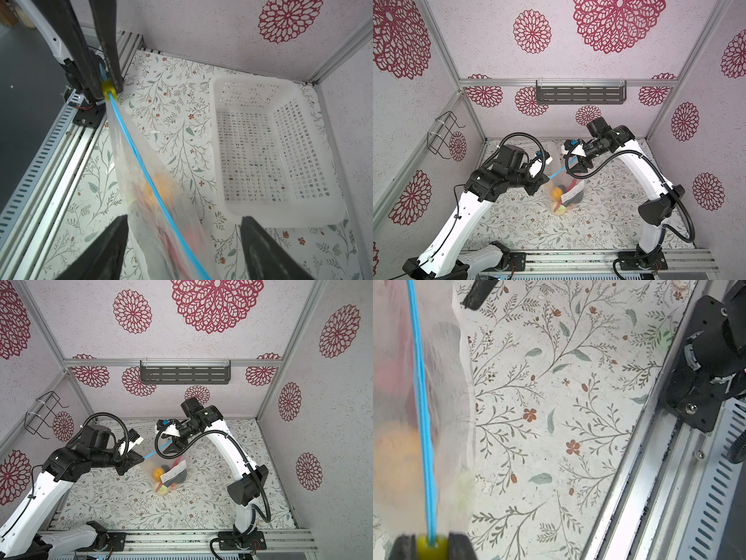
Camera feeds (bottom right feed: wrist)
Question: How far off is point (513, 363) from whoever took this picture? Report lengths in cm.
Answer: It's roughly 47.6 cm from the lens.

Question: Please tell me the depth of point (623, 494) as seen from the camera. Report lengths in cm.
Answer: It's 49.8 cm away.

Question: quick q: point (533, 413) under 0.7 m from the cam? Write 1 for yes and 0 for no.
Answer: 1

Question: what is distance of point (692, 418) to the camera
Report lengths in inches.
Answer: It's about 21.5 in away.

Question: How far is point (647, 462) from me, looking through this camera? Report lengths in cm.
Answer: The depth is 51.6 cm.

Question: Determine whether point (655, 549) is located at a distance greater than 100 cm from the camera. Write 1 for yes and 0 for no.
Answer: 0

